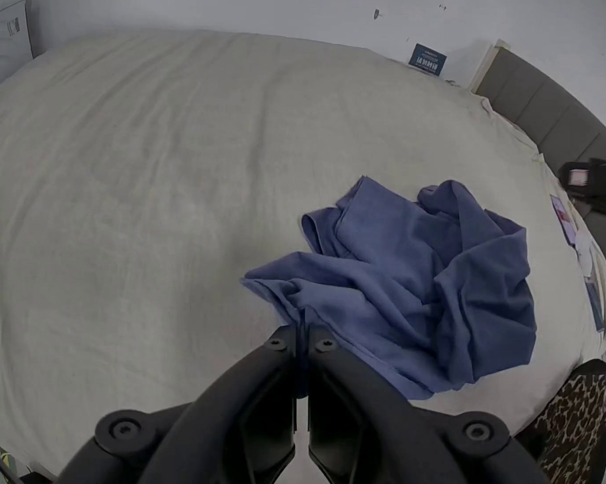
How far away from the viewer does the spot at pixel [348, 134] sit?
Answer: 372 mm.
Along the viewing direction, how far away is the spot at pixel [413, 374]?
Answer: 177 mm.
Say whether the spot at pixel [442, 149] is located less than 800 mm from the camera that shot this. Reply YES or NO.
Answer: YES.
